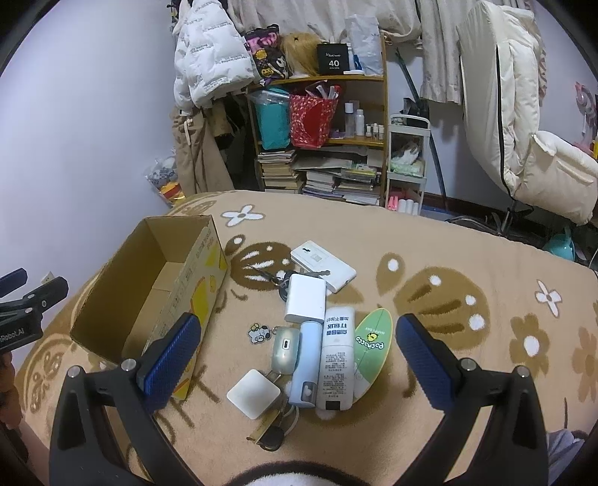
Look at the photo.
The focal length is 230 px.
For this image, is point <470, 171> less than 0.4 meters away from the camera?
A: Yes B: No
B
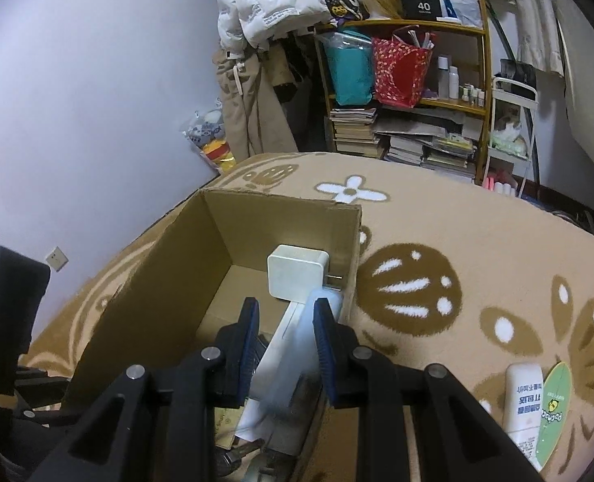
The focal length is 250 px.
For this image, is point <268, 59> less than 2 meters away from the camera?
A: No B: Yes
B
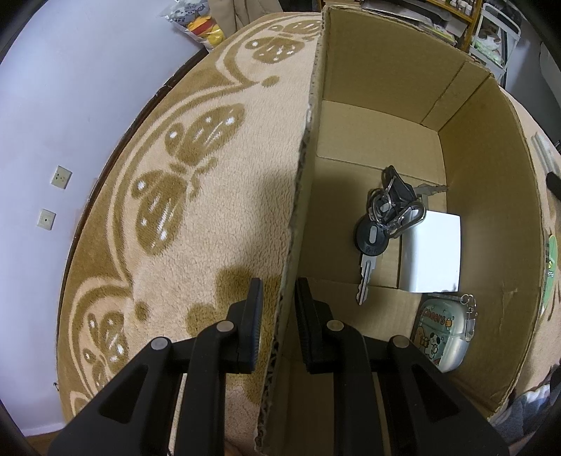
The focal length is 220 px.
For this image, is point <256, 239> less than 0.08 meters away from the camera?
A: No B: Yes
A
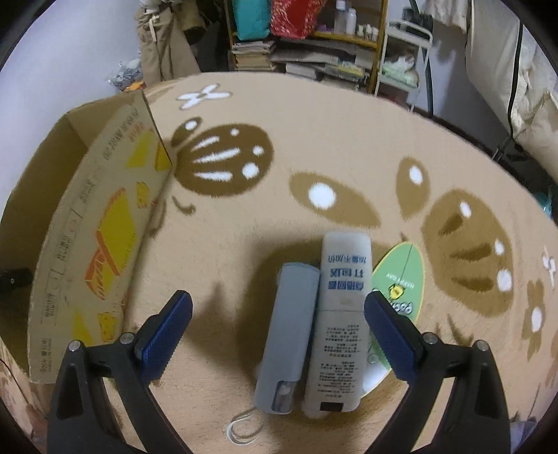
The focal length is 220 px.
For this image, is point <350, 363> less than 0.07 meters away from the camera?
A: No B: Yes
A
